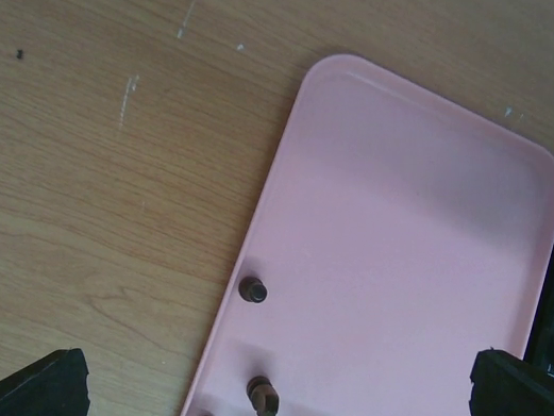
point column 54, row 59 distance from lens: 0.26 metres
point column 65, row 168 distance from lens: 0.25 metres
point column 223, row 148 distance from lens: 0.27 metres
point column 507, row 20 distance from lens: 0.33 metres
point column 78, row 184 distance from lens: 0.25 metres
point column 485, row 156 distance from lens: 0.32 metres
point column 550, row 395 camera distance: 0.07 metres
